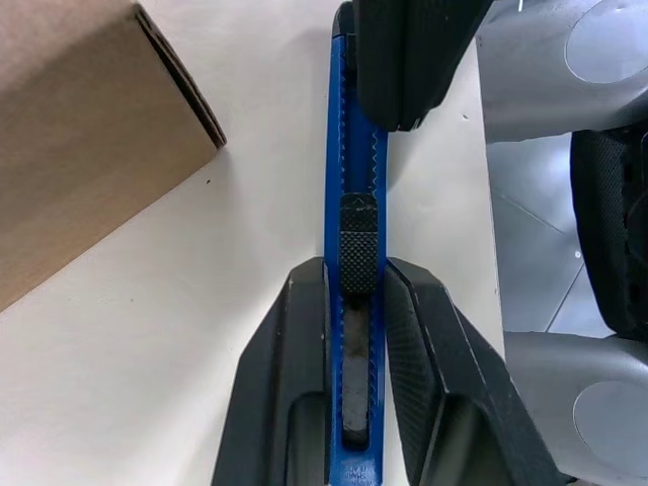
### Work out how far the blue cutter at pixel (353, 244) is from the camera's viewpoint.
10.0 centimeters.

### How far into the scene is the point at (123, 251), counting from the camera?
10.7 centimeters.

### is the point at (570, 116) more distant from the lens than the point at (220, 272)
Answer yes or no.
Yes.

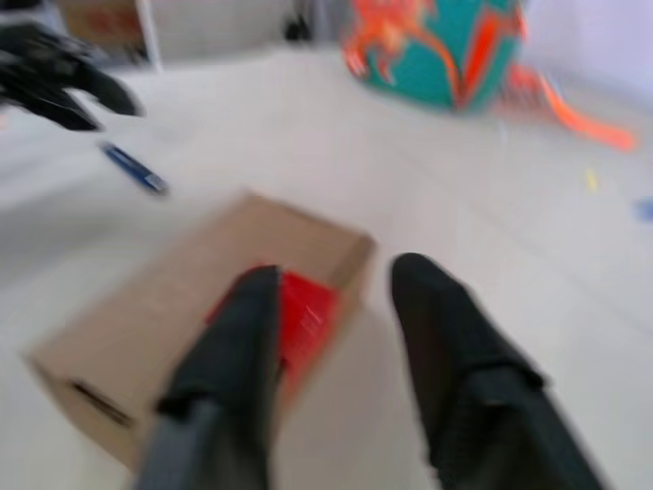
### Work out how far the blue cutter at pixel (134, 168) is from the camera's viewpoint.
37.2 centimeters.

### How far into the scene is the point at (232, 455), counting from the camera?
6.2 centimeters.

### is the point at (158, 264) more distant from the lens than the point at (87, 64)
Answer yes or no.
No.

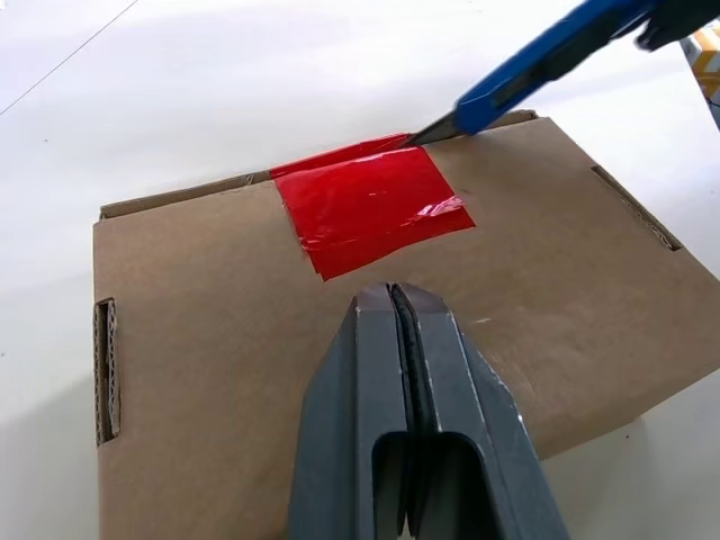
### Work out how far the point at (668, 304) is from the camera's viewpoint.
11.0 centimeters.

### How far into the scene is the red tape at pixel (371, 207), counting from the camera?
12.9 centimeters.

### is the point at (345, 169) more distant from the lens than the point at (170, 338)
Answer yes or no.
Yes.

